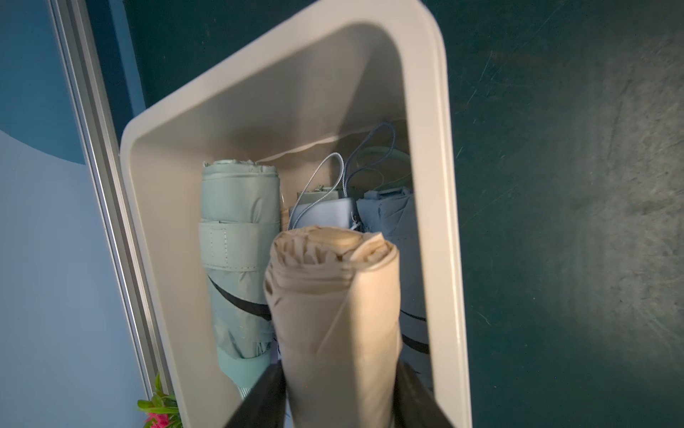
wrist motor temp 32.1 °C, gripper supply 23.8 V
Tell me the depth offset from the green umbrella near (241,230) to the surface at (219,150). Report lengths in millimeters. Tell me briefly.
It's 39 mm farther away.

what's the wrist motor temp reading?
32.1 °C

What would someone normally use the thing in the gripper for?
It's for keeping rain or sun off a person.

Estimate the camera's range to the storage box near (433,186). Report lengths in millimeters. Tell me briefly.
It's 87 mm away.

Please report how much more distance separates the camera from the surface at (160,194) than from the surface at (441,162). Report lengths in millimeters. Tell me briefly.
Around 88 mm deeper.

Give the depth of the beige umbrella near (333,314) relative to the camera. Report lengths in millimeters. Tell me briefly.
It's roughly 70 mm from the lens.

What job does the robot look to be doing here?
Moving folded umbrellas in or out of a bin

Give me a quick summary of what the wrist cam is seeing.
A gripper is holding a rolled-up beige umbrella over a white plastic bin that has other folded umbrellas in it, on a dark green surface.

